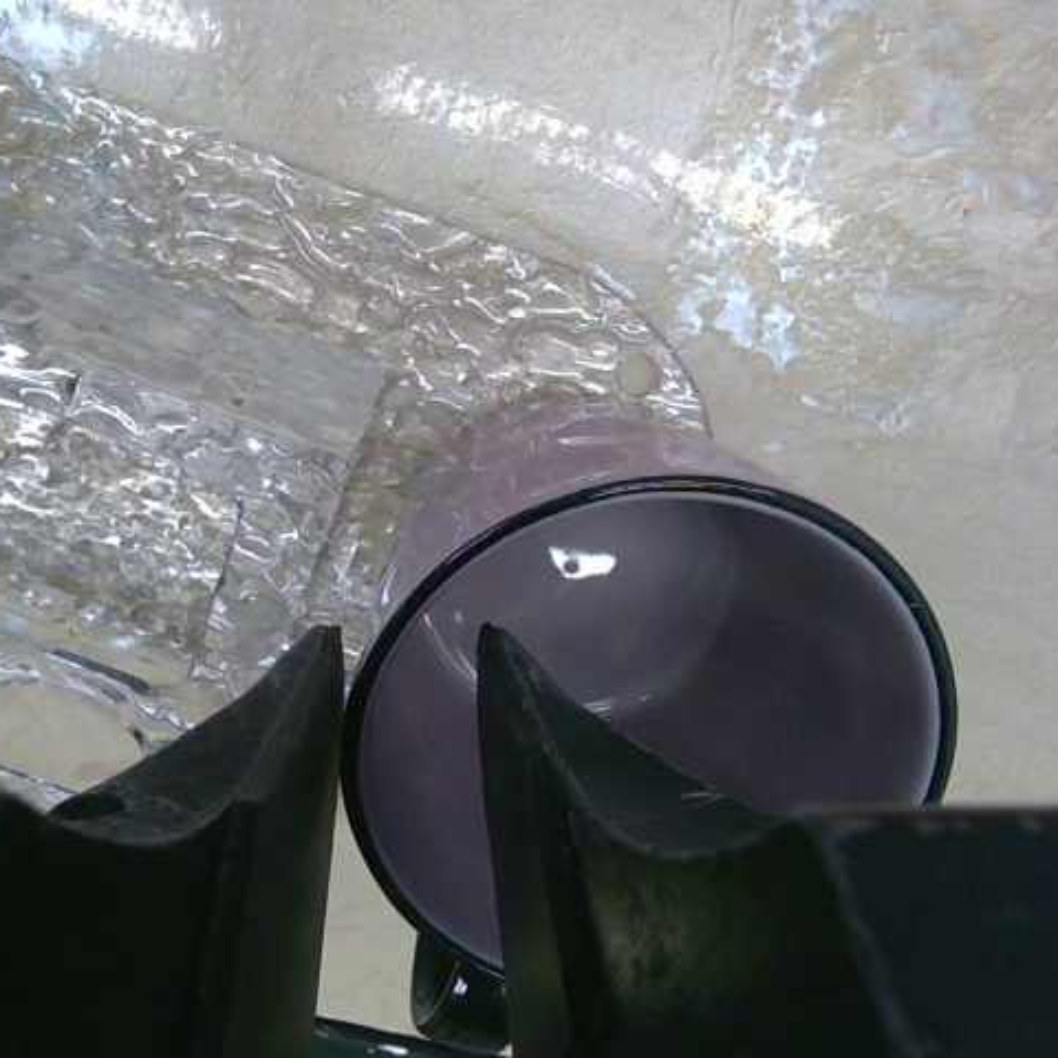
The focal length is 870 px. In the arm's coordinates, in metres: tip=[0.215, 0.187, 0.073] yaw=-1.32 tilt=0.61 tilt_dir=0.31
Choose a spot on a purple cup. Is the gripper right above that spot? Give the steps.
Purple cup: at (704, 607)
Spot straight below the gripper: (420, 545)
Error right in the picture ~ 0.059 m
Error up in the picture ~ -0.003 m
Picture right, in the arm's axes = (cos(yaw), sin(yaw)) = (cos(-1.32), sin(-1.32)) = (0.248, -0.969)
Picture up, in the arm's axes = (-sin(yaw), cos(yaw)) = (0.969, 0.248)
Move = error right * picture right + error up * picture up = 0.059 * (0.248, -0.969) + (-0.003) * (0.969, 0.248) = (0.012, -0.058) m
New position = tip + move = (0.215, 0.187) + (0.012, -0.058) = (0.227, 0.129) m
Distance to move = sqrt(0.012**2 + (-0.058)**2) = 0.059 m
Lined up (within 0.02 m)? 0.059 >= 0.02, so no
